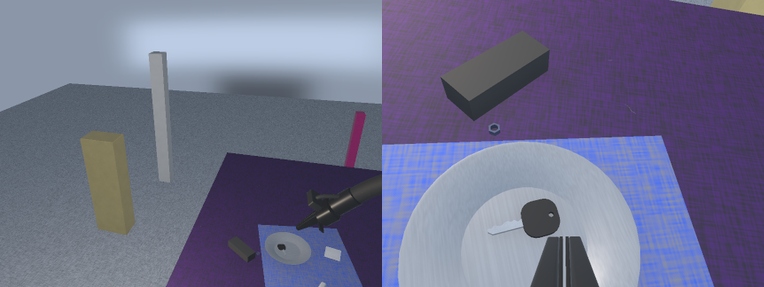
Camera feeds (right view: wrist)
**Question:** Need to know the nearer one: the block at (x=496, y=74) or the key at (x=532, y=220). Reply in plain English.
**Answer:** Going with the key.

**Question:** How far away from the viewer does the nut at (x=492, y=127) sit? Reply in plain English.
**Answer:** Approximately 26.0 centimetres.

**Question:** Which one is deeper in the image, point (x=739, y=283) or point (x=402, y=0)? Reply in plain English.
**Answer:** Point (x=402, y=0) is deeper.

**Question:** closer one? point (x=664, y=93) / the plate at (x=504, y=264)
Reply in plain English.
**Answer:** Closer: the plate at (x=504, y=264)

**Question:** What's the camera depth reading for point (x=659, y=111)? Reply in plain English.
**Answer:** I'd estimate 30.2 centimetres.

**Question:** What's the as-the-crow-flies distance from the nut at (x=492, y=127) to the plate at (x=504, y=264)? Reply in plain English.
**Answer:** Looks like 12.0 centimetres.

